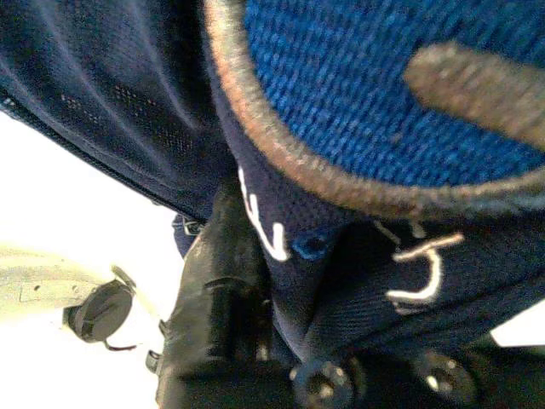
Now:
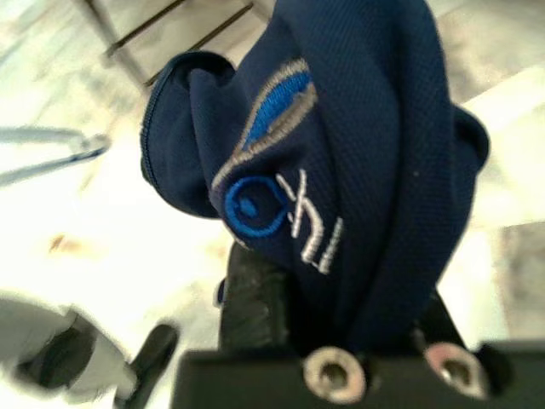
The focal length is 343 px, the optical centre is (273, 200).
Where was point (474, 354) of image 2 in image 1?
on the gripper
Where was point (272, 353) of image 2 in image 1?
on the gripper
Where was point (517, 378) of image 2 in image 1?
on the gripper
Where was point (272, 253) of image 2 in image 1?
moved
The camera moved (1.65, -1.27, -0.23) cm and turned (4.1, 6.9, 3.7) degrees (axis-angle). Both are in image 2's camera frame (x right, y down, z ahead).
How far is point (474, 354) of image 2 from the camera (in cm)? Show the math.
In image 1: it moves with the camera, so can't triangulate
Estimated depth ≈ 6.4 cm
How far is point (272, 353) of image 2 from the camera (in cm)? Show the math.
In image 1: it moves with the camera, so can't triangulate
Estimated depth ≈ 6.3 cm
